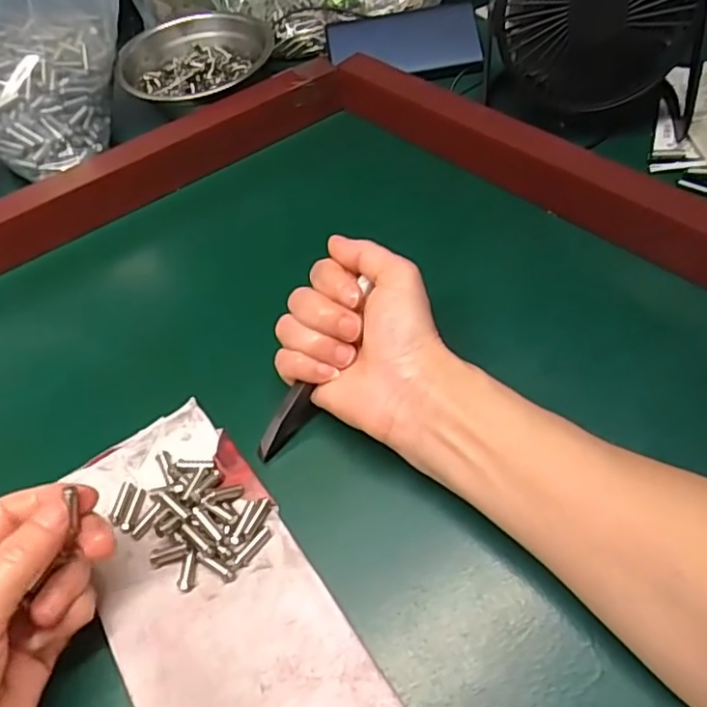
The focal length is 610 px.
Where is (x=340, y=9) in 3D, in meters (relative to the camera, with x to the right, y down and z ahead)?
(-0.011, -0.299, 0.511)

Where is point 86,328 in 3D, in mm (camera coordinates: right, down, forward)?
(-246, -23, 559)

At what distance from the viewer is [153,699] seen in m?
0.26

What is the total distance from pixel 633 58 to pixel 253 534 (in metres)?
0.38

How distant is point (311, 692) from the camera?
0.26 m

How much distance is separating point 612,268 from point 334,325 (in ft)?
0.59

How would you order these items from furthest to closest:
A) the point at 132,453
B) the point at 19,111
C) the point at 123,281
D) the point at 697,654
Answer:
the point at 123,281
the point at 19,111
the point at 132,453
the point at 697,654

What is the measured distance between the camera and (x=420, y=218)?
49.8cm

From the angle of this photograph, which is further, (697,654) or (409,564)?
(409,564)

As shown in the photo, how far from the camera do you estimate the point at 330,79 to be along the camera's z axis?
1.515 feet

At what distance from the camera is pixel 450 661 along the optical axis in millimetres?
261

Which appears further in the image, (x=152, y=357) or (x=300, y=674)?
(x=152, y=357)

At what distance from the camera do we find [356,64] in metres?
0.46

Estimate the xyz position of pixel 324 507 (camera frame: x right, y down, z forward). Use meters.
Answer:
(-0.014, 0.075, 0.302)

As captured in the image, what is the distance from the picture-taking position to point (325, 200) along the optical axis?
21.54 inches

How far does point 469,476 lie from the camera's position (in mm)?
269

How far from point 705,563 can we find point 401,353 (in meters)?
0.14

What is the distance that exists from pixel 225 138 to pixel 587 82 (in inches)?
10.21

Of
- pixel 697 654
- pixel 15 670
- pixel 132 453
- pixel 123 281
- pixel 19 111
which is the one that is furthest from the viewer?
pixel 123 281

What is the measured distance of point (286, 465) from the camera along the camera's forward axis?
12.54 inches

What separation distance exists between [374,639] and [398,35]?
1.472ft

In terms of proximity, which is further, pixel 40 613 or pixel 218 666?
pixel 218 666

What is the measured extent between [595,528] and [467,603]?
68 millimetres
